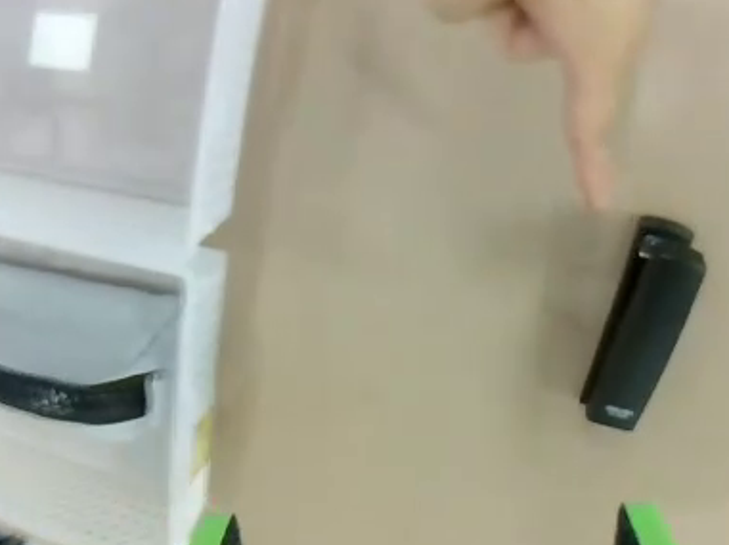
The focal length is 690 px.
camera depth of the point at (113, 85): 40.5 cm.
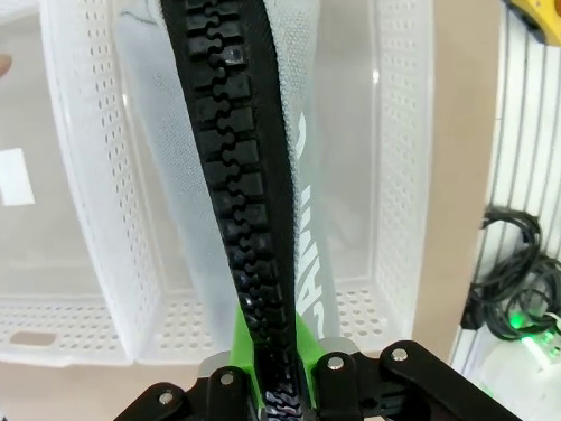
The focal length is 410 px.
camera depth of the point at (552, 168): 46.0 cm.
